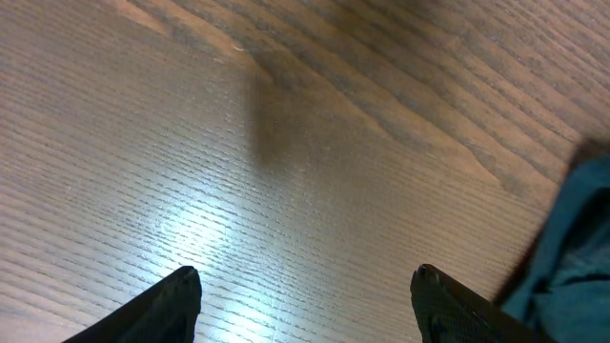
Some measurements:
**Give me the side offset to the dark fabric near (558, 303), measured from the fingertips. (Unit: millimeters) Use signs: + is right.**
185

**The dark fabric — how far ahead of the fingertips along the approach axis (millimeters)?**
90

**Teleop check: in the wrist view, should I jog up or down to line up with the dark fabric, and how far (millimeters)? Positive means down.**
113

